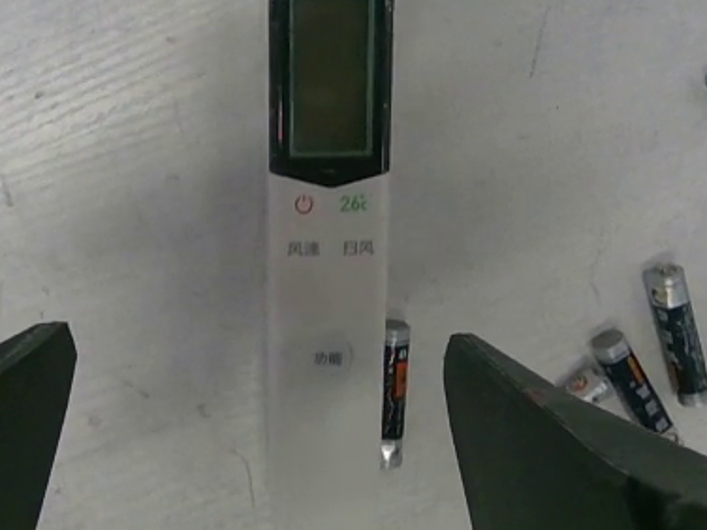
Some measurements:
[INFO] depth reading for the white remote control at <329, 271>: 7.1 inches
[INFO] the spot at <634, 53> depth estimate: 8.0 inches
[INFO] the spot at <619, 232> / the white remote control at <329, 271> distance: 3.5 inches
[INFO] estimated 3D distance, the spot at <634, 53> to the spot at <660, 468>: 5.9 inches
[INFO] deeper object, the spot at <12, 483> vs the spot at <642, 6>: the spot at <642, 6>
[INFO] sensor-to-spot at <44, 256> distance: 7.6 inches
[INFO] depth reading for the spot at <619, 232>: 8.5 inches
